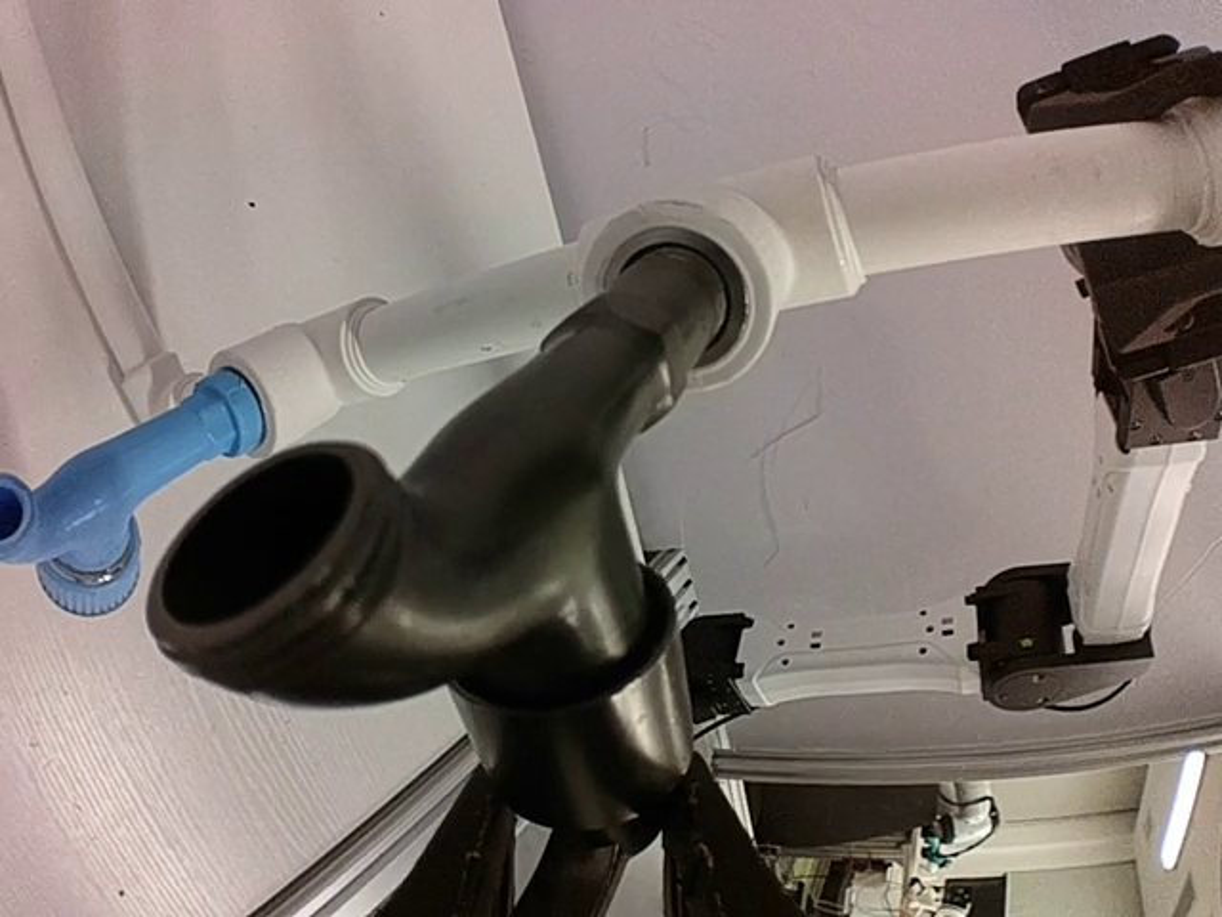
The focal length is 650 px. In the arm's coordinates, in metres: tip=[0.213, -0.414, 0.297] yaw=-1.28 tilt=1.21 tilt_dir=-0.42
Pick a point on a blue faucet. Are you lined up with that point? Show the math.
Blue faucet: pixel (69, 526)
Going straight down, the gripper lands at: (75, 658)
Offset right in the image ≈ -0.049 m
Offset up in the image ≈ 0.041 m
Image right, in the arm's axes = (cos(yaw), sin(yaw)) = (cos(-1.28), sin(-1.28)) = (0.287, -0.958)
Image up, in the arm's axes = (-sin(yaw), cos(yaw)) = (0.958, 0.287)
Move = offset right × image right + offset up × image up = -0.049 × (0.287, -0.958) + 0.041 × (0.958, 0.287) = (0.025, 0.059) m
Goal = tip + move = (0.213, -0.414) + (0.025, 0.059) = (0.238, -0.355) m
Distance to move = √(0.025² + 0.059²) = 0.064 m
Lined up (within 0.02 m)? 0.064 ≥ 0.02, so no
